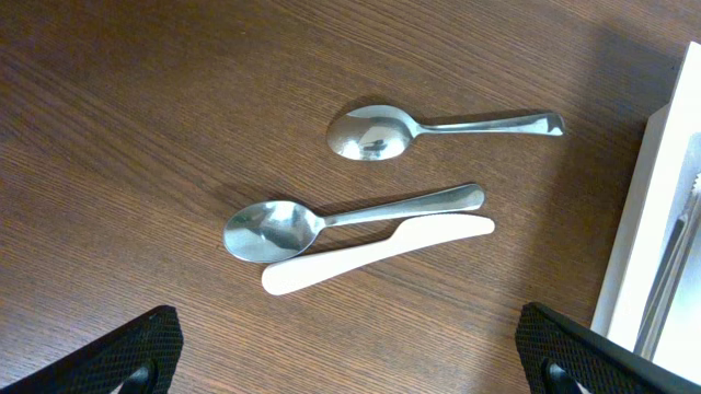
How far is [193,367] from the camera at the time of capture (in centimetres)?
23.7

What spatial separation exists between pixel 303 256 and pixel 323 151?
0.078m

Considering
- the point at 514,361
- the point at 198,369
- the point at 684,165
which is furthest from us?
the point at 684,165

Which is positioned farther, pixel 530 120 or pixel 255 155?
pixel 530 120

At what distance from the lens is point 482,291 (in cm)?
26.3

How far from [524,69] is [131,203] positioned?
1.044 feet

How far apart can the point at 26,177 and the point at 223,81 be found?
0.149m

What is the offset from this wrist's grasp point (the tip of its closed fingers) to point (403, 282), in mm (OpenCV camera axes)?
(38, 28, 163)

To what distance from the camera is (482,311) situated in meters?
0.261

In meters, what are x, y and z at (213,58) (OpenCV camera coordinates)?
(-0.105, -0.105, 0.266)

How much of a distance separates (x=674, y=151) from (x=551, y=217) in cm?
8.6

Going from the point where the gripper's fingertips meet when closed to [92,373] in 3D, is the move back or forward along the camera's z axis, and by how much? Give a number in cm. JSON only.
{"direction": "back", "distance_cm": 3.1}

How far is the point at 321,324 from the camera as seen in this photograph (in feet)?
0.815

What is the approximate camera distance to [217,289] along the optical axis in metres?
0.245

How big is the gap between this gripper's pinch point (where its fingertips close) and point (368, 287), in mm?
163

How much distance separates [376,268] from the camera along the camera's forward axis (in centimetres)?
25.7

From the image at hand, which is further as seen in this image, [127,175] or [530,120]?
[530,120]

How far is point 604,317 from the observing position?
25.5 centimetres

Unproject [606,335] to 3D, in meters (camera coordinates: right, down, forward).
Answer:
(0.163, 0.088, 0.225)

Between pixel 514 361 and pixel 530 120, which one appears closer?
pixel 514 361

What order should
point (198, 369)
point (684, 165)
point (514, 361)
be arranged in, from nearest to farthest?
point (198, 369)
point (514, 361)
point (684, 165)

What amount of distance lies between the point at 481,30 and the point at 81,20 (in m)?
0.309

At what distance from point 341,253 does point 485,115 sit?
0.518 ft

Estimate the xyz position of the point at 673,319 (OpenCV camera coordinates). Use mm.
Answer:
(241, 91, 264)

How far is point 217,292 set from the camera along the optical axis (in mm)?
244

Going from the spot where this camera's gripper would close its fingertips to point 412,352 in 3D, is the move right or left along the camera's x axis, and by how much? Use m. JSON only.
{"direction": "right", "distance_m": 0.044}

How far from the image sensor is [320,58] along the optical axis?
0.902 feet
